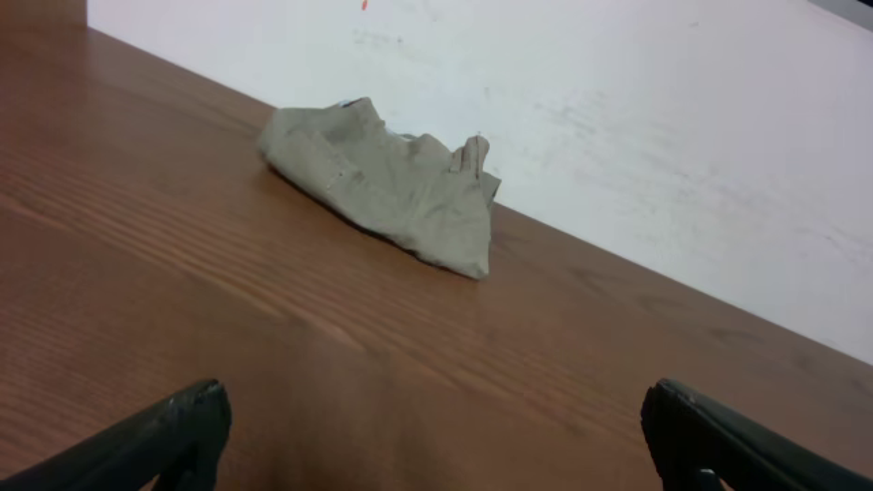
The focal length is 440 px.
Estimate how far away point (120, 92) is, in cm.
49.4
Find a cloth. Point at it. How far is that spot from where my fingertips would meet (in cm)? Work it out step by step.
Where the fingertips would meet: pixel (435, 403), depth ≈ 9.5 cm
Cloth: pixel (413, 190), depth ≈ 46.2 cm
Ahead = object depth - fingertip depth = 46.2 - 9.5 = 36.7 cm
Right of the fingertips ≈ -2.6 cm
Down from the fingertips ≈ -9.3 cm
Total distance = √(ahead² + right² + down²) = √(36.7² + (-2.6)² + (-9.3)²) = 37.9 cm
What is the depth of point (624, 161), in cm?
57.9
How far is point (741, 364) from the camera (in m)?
0.518
